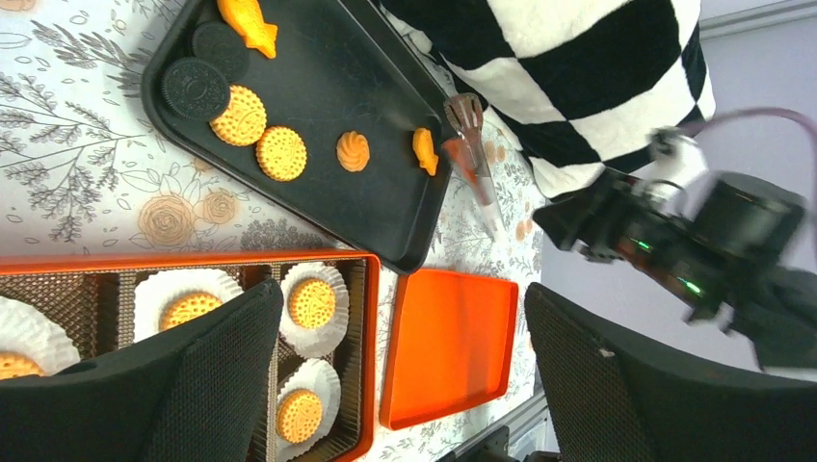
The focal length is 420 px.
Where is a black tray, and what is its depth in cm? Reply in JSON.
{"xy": [347, 81], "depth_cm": 43.7}
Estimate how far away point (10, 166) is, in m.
0.242
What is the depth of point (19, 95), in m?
0.244
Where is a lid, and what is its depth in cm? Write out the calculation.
Position in the image: (455, 308)
Edges: (441, 416), (460, 273)
Apparent span = √((460 - 441)² + (416 - 273)²) = 144 px
Real span ≈ 21.0 cm
Depth = focal length × real span / apparent span = 420 × 21.0 / 144 = 61.2 cm
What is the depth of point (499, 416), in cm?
75.5
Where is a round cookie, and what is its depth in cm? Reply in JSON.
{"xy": [239, 125], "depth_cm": 33.6}
